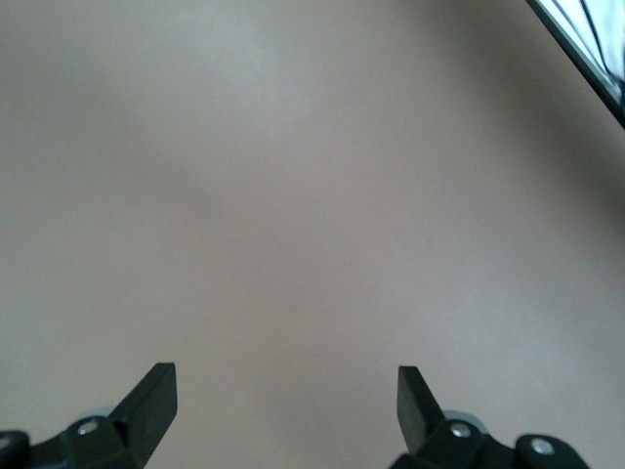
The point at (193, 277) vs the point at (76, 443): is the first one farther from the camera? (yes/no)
Yes.
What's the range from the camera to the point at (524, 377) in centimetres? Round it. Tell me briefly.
Around 49 centimeters.
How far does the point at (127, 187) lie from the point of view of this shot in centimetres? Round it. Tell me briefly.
That's 47 centimeters.
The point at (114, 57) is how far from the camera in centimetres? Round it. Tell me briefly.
46 centimeters or so.
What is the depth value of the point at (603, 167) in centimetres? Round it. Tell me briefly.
Depth: 47 centimeters.
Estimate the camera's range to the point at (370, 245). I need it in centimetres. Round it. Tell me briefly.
Looks like 48 centimeters.
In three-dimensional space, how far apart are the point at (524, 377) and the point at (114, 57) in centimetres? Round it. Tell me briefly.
Around 66 centimeters, point to point.
